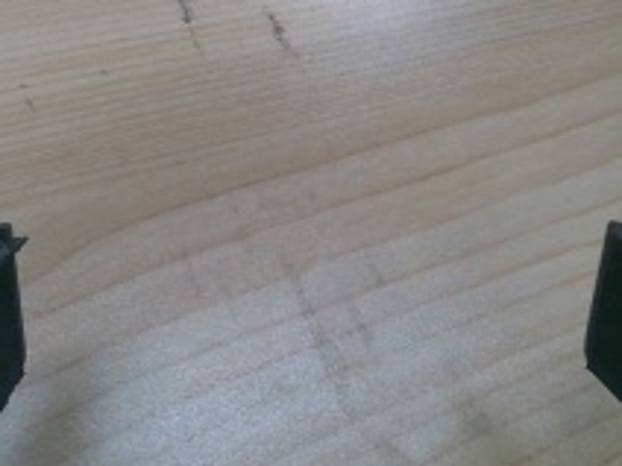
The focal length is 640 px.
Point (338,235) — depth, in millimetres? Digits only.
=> 135
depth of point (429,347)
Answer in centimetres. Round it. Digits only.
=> 13
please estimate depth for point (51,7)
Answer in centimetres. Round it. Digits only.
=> 16
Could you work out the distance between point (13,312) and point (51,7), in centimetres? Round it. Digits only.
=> 10
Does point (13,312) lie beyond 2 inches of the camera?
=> Yes
